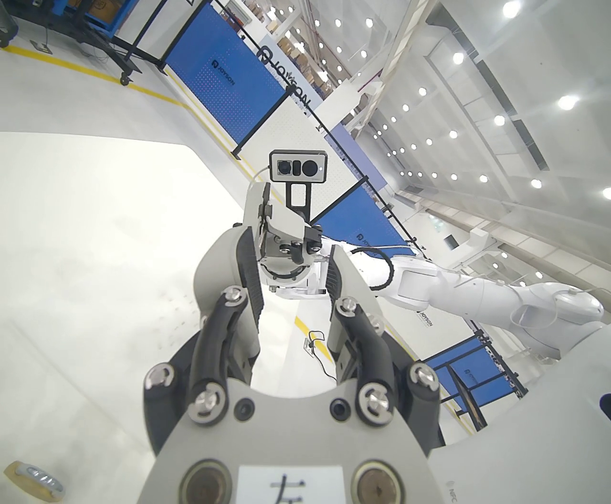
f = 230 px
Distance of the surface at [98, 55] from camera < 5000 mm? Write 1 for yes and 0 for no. 1
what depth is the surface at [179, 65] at 288.2 cm
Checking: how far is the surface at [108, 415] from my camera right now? 22.0 cm
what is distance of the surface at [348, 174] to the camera 300.6 cm
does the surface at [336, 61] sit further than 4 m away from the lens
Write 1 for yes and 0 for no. 1
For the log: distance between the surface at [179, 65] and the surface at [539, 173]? 637.3 cm
